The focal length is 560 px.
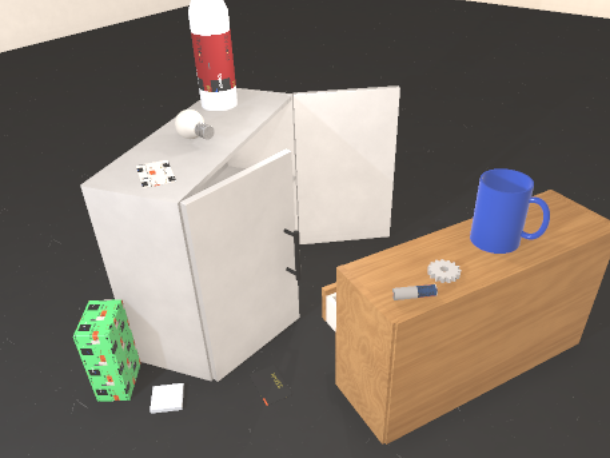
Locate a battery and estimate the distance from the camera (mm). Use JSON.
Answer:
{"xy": [414, 291], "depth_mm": 819}

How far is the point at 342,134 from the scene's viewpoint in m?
1.292

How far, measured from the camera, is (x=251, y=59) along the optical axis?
9.222ft

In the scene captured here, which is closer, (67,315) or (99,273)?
(67,315)

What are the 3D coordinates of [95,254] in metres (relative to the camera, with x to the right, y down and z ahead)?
(-0.542, 0.067, 1.443)

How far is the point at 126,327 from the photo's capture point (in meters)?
1.037

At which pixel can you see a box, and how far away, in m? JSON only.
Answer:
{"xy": [108, 350], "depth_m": 0.964}

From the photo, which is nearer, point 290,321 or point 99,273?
point 290,321

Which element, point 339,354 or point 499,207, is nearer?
point 499,207

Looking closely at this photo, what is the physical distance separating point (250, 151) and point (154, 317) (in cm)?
49.3

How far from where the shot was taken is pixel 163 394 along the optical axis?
40.79 inches

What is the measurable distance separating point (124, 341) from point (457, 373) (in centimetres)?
60.3

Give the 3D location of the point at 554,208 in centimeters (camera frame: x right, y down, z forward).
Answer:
(46.4, -3.7, 103.1)

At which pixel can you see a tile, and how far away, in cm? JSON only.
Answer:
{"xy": [167, 398], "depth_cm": 102.8}

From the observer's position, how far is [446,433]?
954 mm

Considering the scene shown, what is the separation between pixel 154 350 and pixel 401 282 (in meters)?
0.521

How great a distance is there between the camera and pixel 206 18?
3.487 feet

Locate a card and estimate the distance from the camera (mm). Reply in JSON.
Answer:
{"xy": [155, 174], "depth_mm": 932}

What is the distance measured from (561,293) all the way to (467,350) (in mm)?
214

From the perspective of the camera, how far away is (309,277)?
1.336 m

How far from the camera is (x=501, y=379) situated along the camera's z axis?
103.3 centimetres
